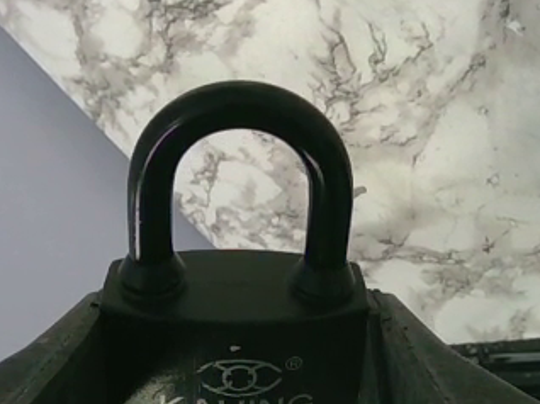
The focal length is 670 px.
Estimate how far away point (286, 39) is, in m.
0.38
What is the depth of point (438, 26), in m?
0.30
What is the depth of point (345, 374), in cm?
13.5
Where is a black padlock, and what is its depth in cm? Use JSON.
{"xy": [235, 343], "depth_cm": 12.7}
